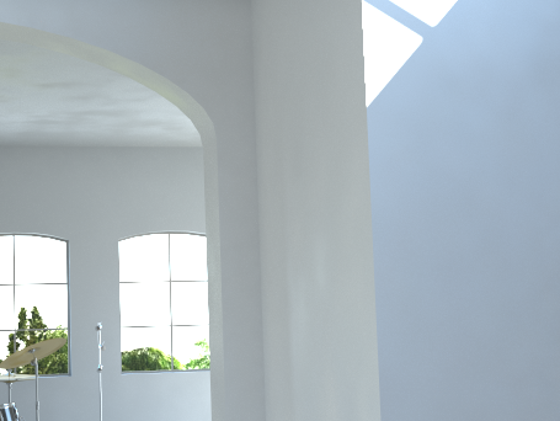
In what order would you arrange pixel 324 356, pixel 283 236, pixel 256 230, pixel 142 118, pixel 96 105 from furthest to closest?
pixel 142 118, pixel 96 105, pixel 256 230, pixel 283 236, pixel 324 356

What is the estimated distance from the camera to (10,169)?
934 centimetres

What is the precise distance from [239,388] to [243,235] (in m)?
0.62

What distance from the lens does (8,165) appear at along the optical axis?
9338 millimetres

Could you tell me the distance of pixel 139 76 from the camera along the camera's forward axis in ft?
15.3

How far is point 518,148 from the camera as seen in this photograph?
3.49 meters

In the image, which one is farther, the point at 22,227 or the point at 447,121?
the point at 22,227

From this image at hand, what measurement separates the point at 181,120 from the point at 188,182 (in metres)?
1.34

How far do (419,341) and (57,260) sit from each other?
21.6 feet

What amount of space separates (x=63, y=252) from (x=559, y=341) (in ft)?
21.8

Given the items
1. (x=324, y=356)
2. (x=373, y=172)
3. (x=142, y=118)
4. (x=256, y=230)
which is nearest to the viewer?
(x=373, y=172)

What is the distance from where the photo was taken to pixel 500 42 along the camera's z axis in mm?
3508

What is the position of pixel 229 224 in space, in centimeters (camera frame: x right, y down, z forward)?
(-21, 6, 451)

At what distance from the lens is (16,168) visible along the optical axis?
9.36 meters

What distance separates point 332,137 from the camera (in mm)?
3654

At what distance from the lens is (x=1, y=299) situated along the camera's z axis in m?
9.30

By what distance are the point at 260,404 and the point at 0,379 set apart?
13.7 feet

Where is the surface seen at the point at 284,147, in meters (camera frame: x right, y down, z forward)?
(0.02, -0.24, 4.18)

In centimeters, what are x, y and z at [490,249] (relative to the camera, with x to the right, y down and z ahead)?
(64, 12, 342)

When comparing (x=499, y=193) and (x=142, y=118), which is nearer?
(x=499, y=193)

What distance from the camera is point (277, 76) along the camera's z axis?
14.0 feet

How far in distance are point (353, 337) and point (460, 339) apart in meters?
0.33
